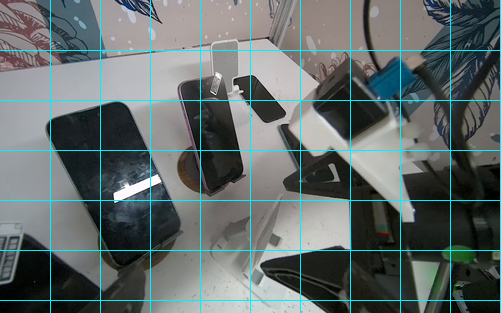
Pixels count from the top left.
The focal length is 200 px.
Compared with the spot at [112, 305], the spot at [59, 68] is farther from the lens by 31.8 centimetres.
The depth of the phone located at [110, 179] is 19.7 centimetres.
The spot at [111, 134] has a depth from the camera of 20.1 centimetres.
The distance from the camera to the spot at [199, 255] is 27.4 centimetres.
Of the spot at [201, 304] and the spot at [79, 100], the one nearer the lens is the spot at [201, 304].
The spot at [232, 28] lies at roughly 65.4 centimetres from the camera.
